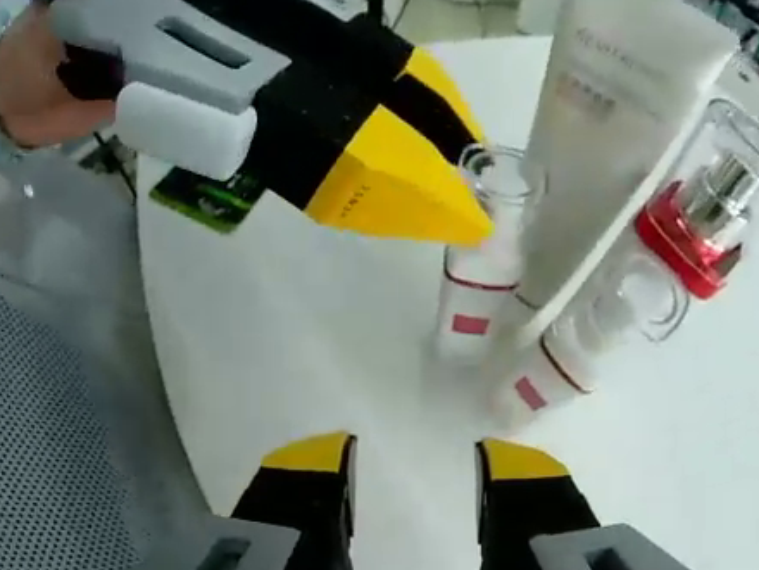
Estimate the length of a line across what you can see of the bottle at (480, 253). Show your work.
Actual size ≈ 2.5 cm
Endpoints: (447, 248), (523, 261)
Size in pixels = √((523 - 447)² + (261 - 248)²) = 77 px
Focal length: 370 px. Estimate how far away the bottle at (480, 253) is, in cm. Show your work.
Depth = focal length × actual size / size in pixels = 370 × 2.5 / 77 = 12.0 cm
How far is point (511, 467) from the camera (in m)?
0.089
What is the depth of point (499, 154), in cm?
10.6
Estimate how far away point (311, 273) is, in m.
0.220
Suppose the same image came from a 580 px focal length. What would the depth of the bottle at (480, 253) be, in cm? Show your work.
Depth = focal length × actual size / size in pixels = 580 × 2.5 / 77 = 18.8 cm
